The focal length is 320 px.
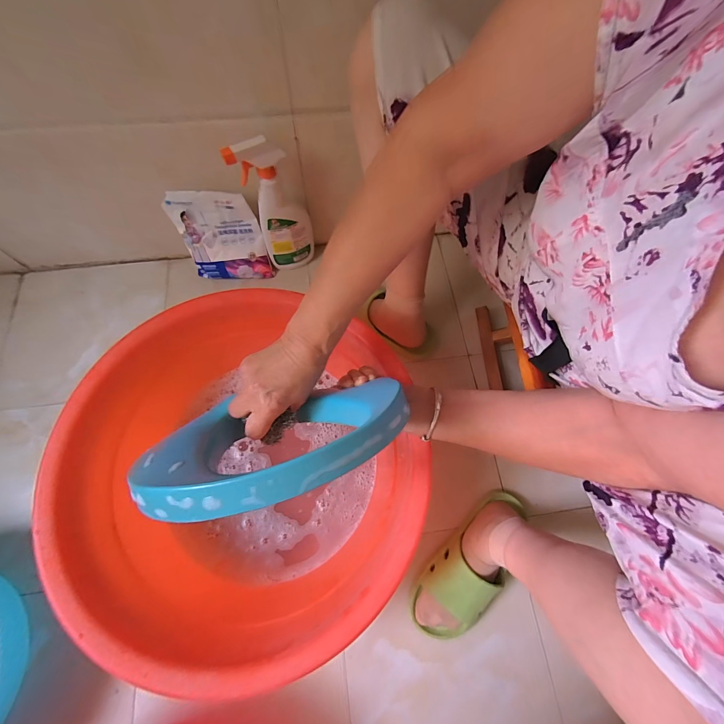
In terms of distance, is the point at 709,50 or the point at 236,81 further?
the point at 236,81

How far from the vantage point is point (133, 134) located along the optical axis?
47.6cm

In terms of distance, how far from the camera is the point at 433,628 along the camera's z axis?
0.477 m

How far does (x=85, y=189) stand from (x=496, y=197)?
2.157 feet

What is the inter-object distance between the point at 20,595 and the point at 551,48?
2.897 feet

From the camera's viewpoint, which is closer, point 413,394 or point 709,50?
point 709,50

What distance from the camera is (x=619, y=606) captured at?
228 mm

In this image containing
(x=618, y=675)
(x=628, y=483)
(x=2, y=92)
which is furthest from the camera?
(x=2, y=92)

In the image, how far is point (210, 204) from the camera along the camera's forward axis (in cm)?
57.4

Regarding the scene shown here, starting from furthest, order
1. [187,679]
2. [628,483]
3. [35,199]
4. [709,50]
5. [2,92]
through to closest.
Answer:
[35,199], [2,92], [187,679], [628,483], [709,50]

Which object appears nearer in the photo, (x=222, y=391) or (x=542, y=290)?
(x=542, y=290)

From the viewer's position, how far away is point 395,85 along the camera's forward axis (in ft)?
1.028

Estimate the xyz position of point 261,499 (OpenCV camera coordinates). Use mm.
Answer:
(-61, 83, 195)

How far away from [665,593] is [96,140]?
79.8cm

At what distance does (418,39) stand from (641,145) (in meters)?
0.231

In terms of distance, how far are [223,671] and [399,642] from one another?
11.03 inches

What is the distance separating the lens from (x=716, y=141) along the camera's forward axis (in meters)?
0.153

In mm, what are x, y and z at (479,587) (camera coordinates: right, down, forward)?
(165, 319, 456)

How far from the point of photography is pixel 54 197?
553 mm

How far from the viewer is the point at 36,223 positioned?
592mm

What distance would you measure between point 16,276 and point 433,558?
3.254ft

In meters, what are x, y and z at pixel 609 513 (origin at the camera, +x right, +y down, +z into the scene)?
(0.206, 0.126, 0.269)

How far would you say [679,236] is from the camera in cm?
17.6
